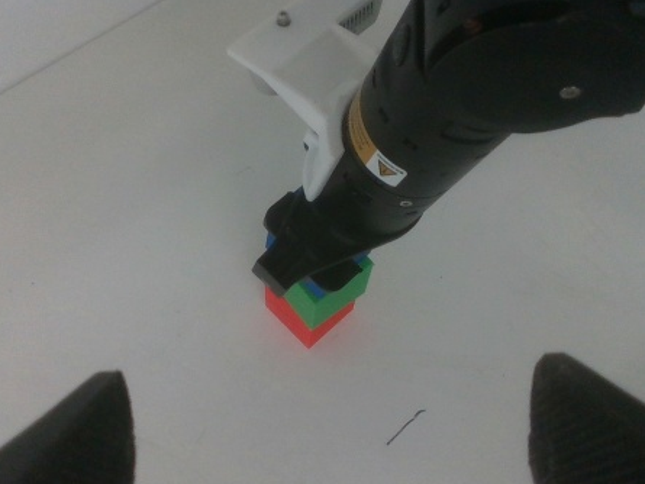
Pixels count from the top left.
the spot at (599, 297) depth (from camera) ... 54.1 centimetres
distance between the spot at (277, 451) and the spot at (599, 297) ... 28.9 centimetres
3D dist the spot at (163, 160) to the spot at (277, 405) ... 25.1 centimetres
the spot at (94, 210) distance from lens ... 57.1 centimetres
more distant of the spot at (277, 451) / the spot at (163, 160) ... the spot at (163, 160)
